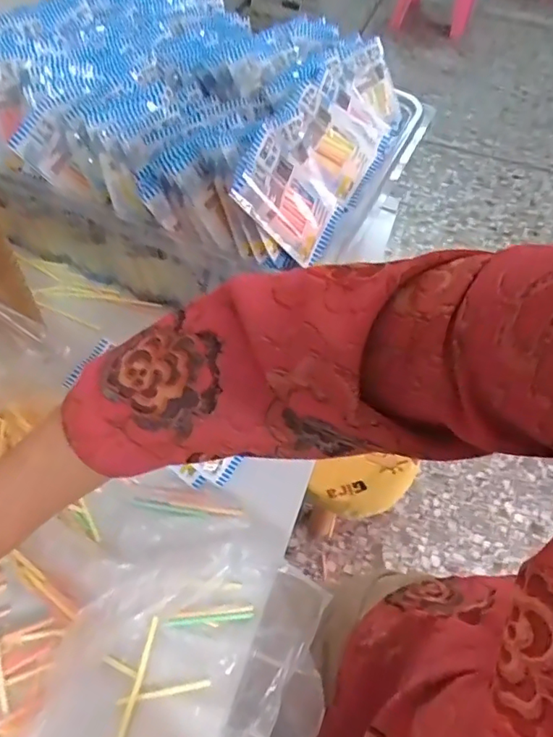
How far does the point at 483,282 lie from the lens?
0.219 metres

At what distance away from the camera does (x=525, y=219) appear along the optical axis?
6.789 feet

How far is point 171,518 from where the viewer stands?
1.404 feet

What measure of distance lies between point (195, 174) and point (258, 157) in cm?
5.2

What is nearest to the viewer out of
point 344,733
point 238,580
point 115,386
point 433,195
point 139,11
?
point 115,386

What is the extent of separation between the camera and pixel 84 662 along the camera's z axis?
348 mm

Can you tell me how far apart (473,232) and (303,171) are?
5.611 feet

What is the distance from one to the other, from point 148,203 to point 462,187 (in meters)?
2.080

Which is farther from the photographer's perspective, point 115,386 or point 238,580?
point 238,580

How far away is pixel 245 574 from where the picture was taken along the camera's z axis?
0.408m

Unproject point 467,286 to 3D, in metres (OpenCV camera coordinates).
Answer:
(0.077, -0.033, 0.223)

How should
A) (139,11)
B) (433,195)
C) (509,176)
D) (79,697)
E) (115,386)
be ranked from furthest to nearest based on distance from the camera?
(509,176) > (433,195) > (139,11) > (79,697) > (115,386)

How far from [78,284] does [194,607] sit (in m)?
0.353

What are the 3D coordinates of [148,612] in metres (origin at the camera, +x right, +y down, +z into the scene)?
(-0.086, 0.163, 0.370)

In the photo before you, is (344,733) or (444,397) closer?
(444,397)

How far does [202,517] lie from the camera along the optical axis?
17.08 inches

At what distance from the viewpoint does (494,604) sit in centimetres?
40.9

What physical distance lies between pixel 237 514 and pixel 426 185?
2055 mm

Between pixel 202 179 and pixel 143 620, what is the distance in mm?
323

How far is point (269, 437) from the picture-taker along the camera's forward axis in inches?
11.56

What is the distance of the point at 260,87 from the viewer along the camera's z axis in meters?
0.522

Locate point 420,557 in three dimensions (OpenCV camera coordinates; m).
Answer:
(0.291, 0.384, 1.121)

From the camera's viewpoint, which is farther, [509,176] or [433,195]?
[509,176]
